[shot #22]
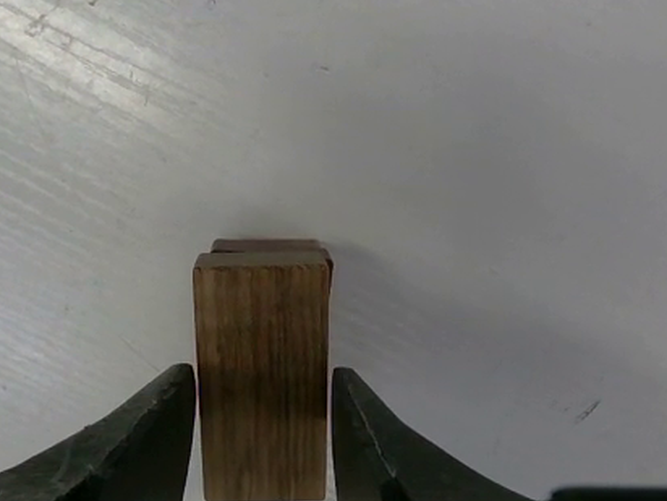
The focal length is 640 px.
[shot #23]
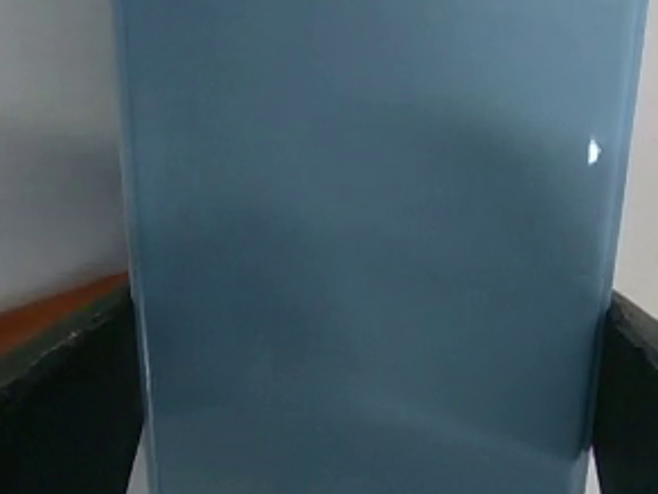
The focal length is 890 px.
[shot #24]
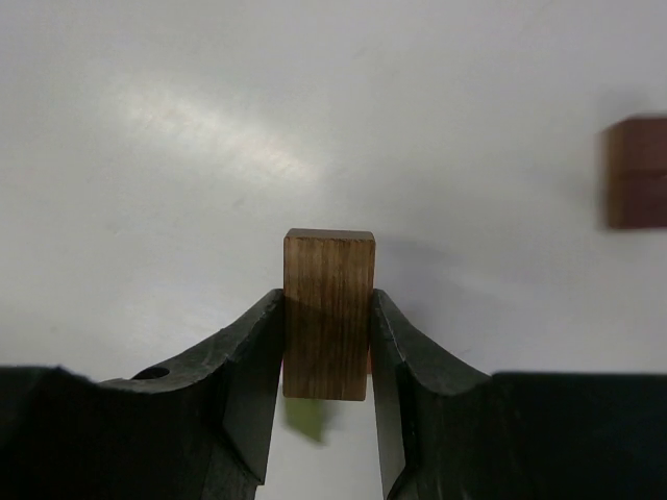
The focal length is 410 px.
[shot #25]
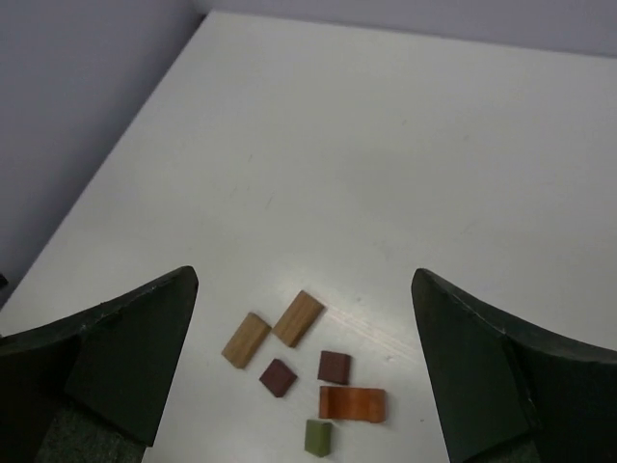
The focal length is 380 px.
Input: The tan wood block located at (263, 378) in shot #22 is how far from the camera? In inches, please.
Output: About 5.6 inches
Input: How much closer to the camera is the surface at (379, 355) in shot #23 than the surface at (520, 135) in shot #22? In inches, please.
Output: 2.1 inches
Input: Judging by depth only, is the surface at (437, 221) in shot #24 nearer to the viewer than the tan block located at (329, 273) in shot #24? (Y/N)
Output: N
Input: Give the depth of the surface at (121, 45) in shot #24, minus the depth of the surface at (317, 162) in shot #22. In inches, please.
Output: 2.0 inches
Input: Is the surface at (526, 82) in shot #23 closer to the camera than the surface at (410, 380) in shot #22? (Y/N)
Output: Y
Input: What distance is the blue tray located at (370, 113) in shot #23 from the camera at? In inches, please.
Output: About 4.6 inches
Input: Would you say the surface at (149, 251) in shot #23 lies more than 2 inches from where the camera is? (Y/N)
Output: Y
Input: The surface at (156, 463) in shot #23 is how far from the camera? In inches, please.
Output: About 5.6 inches
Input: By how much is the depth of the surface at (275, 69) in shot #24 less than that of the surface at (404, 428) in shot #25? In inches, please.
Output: 4.9 inches
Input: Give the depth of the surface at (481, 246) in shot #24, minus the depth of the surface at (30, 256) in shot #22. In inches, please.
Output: 2.9 inches
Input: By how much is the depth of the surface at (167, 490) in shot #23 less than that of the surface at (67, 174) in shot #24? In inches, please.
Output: 3.8 inches
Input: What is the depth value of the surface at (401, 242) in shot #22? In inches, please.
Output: About 7.3 inches
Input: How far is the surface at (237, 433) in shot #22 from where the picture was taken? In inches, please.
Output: About 5.7 inches
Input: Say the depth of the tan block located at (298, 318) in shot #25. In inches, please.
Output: About 16.7 inches
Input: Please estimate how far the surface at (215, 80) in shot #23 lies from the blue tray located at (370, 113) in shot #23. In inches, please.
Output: About 0.8 inches
